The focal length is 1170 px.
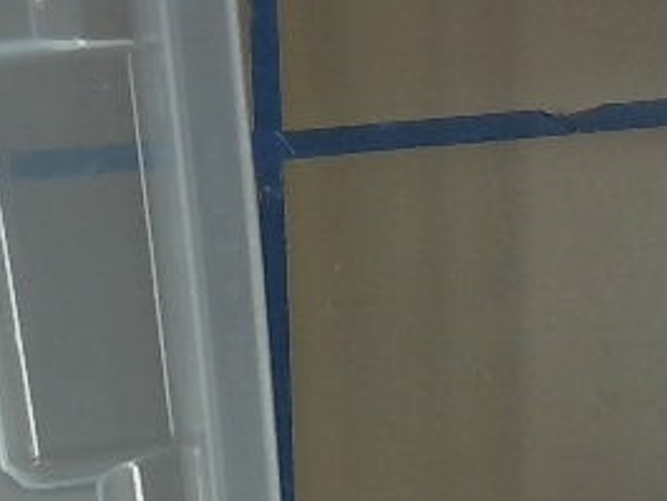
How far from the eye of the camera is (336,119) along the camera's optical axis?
42.3 centimetres

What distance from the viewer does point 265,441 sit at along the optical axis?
440 mm

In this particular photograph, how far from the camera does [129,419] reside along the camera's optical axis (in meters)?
0.424

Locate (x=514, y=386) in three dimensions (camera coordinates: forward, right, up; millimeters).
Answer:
(465, 70, -53)

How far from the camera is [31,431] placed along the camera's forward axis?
414mm

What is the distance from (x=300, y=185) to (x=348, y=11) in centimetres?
6.1

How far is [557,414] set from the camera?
473mm

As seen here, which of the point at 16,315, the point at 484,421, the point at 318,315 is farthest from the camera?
the point at 484,421

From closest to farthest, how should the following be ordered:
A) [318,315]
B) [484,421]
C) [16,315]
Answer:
1. [16,315]
2. [318,315]
3. [484,421]

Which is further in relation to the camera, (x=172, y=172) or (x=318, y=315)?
(x=318, y=315)

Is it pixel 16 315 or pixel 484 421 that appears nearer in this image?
pixel 16 315

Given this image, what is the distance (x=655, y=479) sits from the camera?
492 millimetres

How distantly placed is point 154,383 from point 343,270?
0.081 metres

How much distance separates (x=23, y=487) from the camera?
418 mm

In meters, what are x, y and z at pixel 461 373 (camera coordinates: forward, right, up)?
(0.458, 0.049, -0.048)

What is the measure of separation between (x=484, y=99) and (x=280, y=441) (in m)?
0.146

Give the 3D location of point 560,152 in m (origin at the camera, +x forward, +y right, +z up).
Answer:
(0.450, 0.082, 0.035)

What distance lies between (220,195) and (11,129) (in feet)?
0.249

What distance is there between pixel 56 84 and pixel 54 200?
3.9 cm

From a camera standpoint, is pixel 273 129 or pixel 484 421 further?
pixel 484 421

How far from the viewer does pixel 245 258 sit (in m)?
0.424

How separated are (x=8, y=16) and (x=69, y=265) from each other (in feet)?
0.281

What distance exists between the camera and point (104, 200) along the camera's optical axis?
40.5cm
